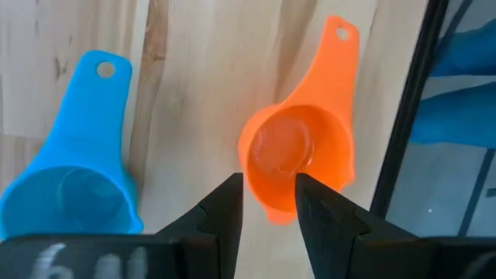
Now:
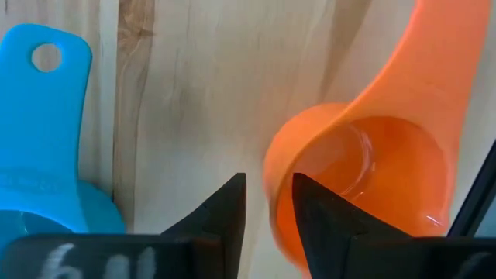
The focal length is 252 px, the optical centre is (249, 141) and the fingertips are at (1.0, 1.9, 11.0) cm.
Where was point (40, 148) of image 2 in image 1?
[97, 126]
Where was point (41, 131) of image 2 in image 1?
[99, 115]
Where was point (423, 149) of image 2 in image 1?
[335, 130]
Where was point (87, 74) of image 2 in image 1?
[129, 81]
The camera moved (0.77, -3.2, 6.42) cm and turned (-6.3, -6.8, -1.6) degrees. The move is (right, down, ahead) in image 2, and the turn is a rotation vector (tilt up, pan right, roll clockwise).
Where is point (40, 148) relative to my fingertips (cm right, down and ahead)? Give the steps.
In image 1: (97, 126)
Lens distortion: small
Corrected for the turn = (97, 126) rotated by (6.3, 6.8, 1.6) degrees = (134, 96)
Shift in x = 134 − 40 = 94 px
Pixels from centre = 134 − 249 = -115 px
Depth = (focal length × move right − pixels from centre × move ahead) / shift = (252 × 0.77 − (-115) × 6.42) / 94 = (194.04 − (-738.3)) / 94 = 932.34 / 94 = 9.9 cm
Right of the camera ≈ -8.4 cm
Down from the camera ≈ 0.3 cm
Offset = (right, down, depth) − fingertips = (-8.4, 0.3, 9.9) − (1.0, 1.9, 11.0) = (-9.4, -1.6, -1.1) cm
Between the fingers? no
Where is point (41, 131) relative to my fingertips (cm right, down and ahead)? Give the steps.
In image 1: (99, 115)
Lens distortion: small
Corrected for the turn = (99, 115) rotated by (6.3, 6.8, 1.6) degrees = (136, 85)
Shift in x = 136 − 41 = 95 px
Pixels from centre = 136 − 249 = -113 px
Depth = (focal length × move right − pixels from centre × move ahead) / shift = (252 × 0.77 − (-113) × 6.42) / 95 = (194.04 − (-725.46)) / 95 = 919.5 / 95 = 9.7 cm
Right of the camera = (x − centre x) × depth / focal length = (41 − 249) × 9.7 / 252 = -8.0 cm
Down from the camera = (y − centre y) × depth / focal length = (131 − 141) × 9.7 / 252 = -0.4 cm
Offset = (right, down, depth) − fingertips = (-8.0, -0.4, 9.7) − (1.0, 1.9, 11.0) = (-9.0, -2.3, -1.3) cm
Between the fingers? no
